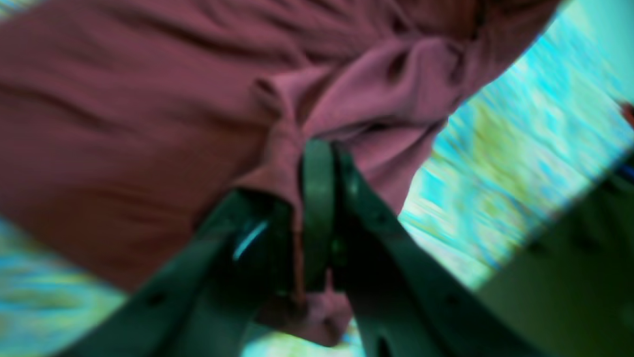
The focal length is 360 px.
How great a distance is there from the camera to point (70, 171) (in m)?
0.193

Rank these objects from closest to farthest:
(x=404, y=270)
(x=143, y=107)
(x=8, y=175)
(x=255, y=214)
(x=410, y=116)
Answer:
(x=404, y=270) → (x=255, y=214) → (x=8, y=175) → (x=143, y=107) → (x=410, y=116)

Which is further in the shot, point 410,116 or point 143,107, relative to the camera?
point 410,116

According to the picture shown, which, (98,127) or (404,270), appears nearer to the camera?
(404,270)

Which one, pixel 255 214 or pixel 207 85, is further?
pixel 207 85

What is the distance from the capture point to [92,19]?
0.218 m

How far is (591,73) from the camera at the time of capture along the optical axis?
1.731ft

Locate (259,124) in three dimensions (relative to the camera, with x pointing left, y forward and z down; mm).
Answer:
(40, 246, -37)

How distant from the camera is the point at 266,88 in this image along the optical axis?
25.7 centimetres

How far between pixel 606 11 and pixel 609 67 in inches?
5.29

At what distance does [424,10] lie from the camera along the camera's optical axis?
357 mm

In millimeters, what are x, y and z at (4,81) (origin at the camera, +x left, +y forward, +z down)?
(169, 189, -53)

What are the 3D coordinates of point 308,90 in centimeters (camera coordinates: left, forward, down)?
(0.6, 25.4, -6.3)

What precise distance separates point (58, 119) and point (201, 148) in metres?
0.079

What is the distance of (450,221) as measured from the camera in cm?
31.6

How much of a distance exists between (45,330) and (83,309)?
1.8 centimetres

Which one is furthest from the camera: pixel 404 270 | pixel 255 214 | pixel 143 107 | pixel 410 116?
pixel 410 116

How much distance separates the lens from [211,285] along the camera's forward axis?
0.069 metres

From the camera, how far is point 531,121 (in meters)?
0.417

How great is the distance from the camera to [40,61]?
19.9 centimetres

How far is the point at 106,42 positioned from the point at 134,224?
11.6 centimetres

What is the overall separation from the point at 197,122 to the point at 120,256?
0.308ft

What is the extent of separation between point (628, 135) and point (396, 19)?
1.470 ft
